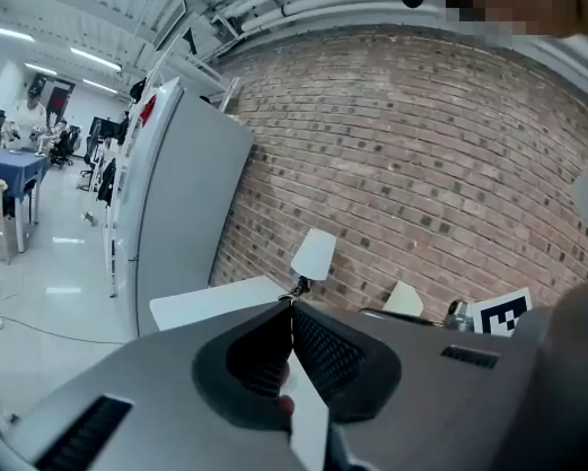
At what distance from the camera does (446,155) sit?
0.52 metres

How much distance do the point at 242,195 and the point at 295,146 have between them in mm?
474

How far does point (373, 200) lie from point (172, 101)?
0.97m

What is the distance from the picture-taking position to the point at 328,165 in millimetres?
787

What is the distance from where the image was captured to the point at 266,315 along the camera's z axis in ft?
0.31

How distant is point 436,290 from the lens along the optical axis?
563mm

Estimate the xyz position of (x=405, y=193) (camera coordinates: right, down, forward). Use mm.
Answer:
(468, -167, 619)

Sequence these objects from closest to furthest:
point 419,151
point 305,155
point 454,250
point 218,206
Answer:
point 454,250
point 419,151
point 305,155
point 218,206

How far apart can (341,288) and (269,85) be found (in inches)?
57.08

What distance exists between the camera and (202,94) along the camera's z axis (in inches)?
47.66

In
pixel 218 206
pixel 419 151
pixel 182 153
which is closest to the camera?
pixel 419 151

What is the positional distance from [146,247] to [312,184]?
90.2 centimetres

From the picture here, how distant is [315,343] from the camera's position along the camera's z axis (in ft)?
0.29

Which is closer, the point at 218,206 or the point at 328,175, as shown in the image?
the point at 328,175

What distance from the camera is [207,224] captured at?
95.6cm

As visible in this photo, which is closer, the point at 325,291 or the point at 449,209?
the point at 449,209

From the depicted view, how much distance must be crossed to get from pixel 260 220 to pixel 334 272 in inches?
20.59

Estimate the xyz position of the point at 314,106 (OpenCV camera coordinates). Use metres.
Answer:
(0.117, -0.741, 0.816)

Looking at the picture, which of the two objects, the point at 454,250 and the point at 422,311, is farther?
the point at 422,311

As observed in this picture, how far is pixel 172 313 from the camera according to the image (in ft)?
1.55

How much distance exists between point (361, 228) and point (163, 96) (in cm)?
108.0

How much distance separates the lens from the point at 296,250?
0.88 metres

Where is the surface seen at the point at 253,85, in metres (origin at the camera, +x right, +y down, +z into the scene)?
(-0.346, -1.233, 1.076)
